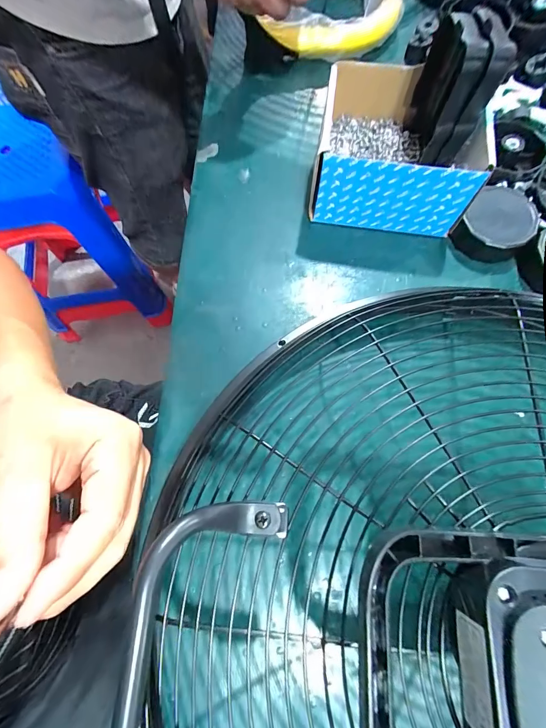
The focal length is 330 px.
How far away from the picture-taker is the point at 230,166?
345 mm

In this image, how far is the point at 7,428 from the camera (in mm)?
167

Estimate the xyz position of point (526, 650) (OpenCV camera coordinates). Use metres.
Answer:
(0.095, 0.108, 0.125)

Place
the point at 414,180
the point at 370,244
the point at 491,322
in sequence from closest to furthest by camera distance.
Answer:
1. the point at 414,180
2. the point at 491,322
3. the point at 370,244

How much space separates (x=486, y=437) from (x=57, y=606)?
0.966 ft

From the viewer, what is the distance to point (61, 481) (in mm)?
169

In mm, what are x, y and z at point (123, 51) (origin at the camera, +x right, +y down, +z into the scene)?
(-181, -376, 407)

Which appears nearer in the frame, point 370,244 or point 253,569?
point 253,569

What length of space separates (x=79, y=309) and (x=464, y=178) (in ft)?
3.25

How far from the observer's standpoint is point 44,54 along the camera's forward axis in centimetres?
37.4

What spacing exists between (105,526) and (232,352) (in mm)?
164

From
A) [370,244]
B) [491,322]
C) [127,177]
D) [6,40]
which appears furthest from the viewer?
[127,177]

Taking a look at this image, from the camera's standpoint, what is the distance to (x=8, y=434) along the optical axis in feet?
0.54

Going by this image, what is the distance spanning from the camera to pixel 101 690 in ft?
1.05

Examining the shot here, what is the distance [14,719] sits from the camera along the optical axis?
292mm

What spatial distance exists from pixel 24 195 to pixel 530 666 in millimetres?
1545

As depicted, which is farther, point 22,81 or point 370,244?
point 22,81

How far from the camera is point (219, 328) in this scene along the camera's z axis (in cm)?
29.3

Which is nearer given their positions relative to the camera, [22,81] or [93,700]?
[93,700]

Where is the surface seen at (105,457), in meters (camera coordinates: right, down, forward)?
(-0.085, 0.048, 0.167)

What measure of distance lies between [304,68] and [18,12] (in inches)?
11.74

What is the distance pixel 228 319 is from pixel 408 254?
7.14 inches

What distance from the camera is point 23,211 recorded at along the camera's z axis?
1.17 metres
